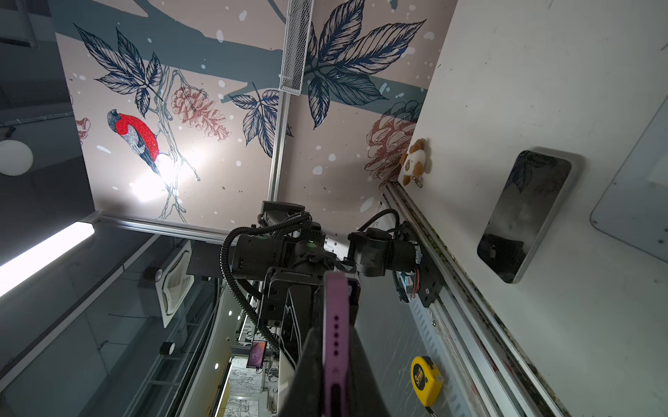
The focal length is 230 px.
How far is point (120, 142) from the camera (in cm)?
69.4
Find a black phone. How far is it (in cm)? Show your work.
Location: (524, 217)
Endpoints: (498, 198), (549, 225)
Size in the image = sqrt((549 - 498)^2 + (225 - 198)^2) = 58 px
Real size ≈ 6.5 cm
Distance = focal length * real size / size in the image = 230 * 6.5 / 58 = 25.8 cm
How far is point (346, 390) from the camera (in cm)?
6.5
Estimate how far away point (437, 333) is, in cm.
40.3
